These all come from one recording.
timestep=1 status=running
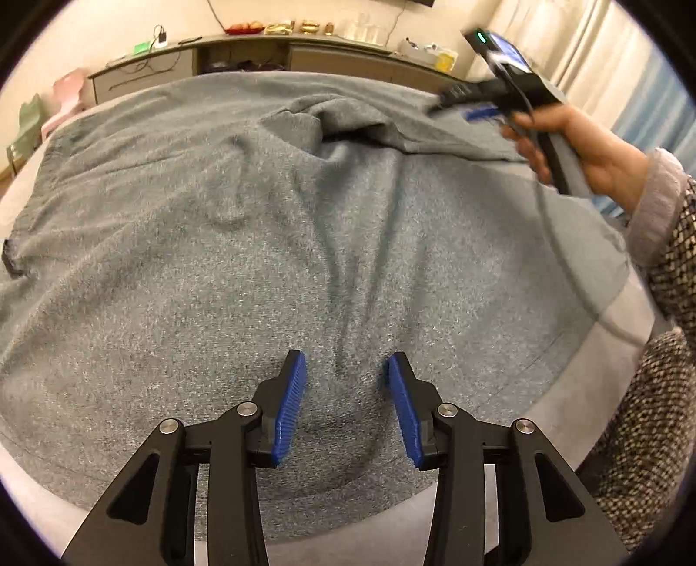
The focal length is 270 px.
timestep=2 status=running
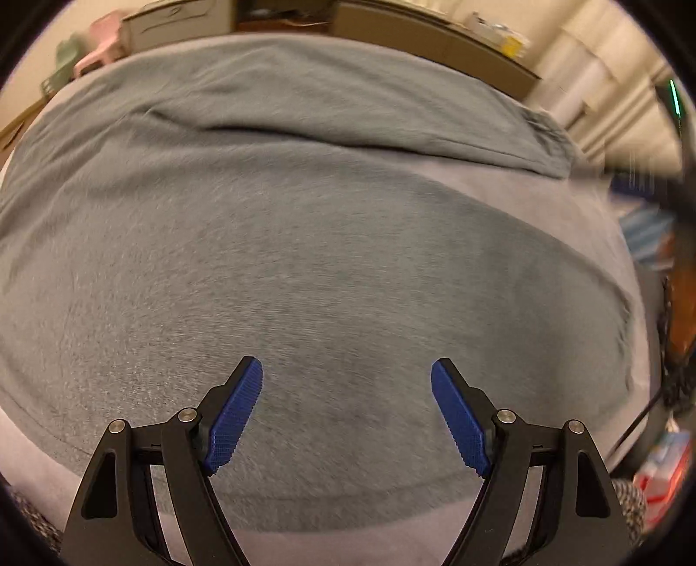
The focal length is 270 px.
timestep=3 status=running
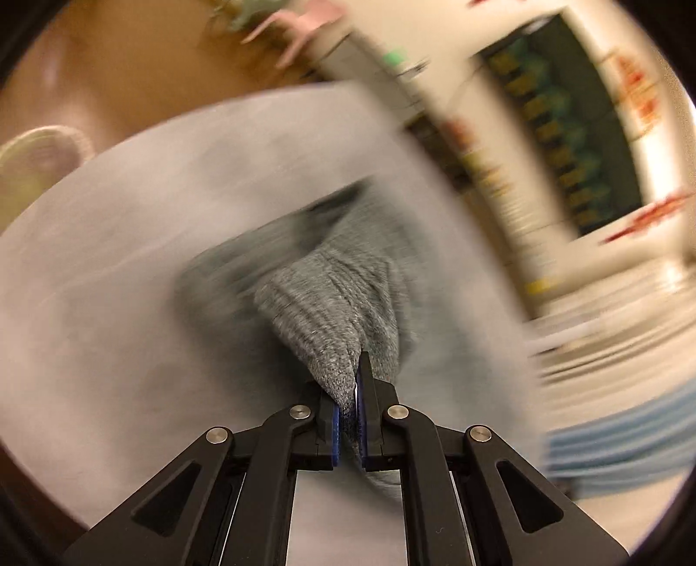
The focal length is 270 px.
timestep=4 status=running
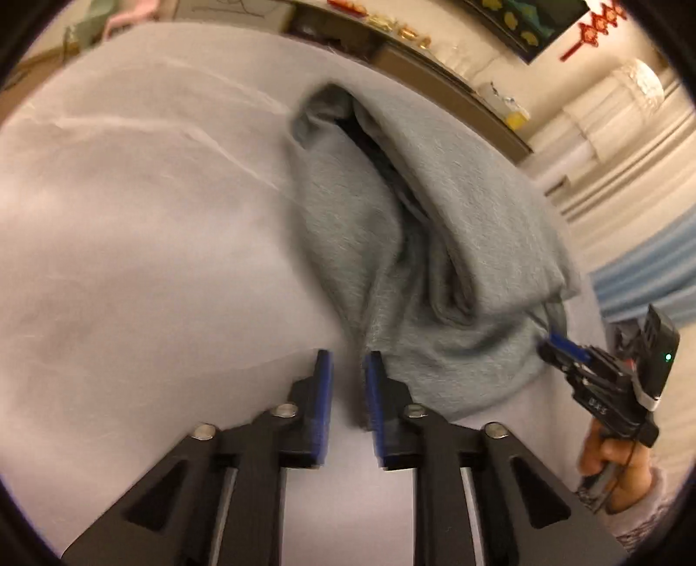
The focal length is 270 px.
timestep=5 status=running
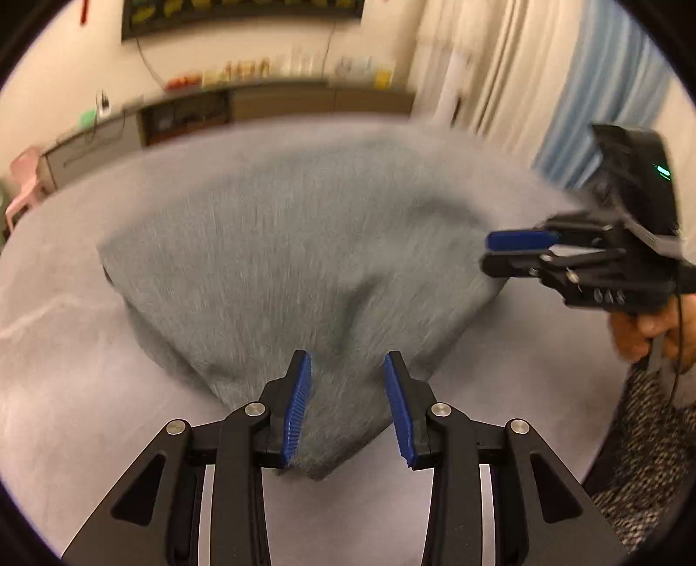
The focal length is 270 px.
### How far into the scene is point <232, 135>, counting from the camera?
444 mm

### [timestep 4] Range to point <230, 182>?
175 mm

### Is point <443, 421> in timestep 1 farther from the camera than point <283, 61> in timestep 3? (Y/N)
N

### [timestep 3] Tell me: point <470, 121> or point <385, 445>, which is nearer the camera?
Point <385, 445>

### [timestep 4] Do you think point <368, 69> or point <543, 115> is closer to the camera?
Point <368, 69>

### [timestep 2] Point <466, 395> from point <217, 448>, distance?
85 mm

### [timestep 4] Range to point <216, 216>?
161 mm

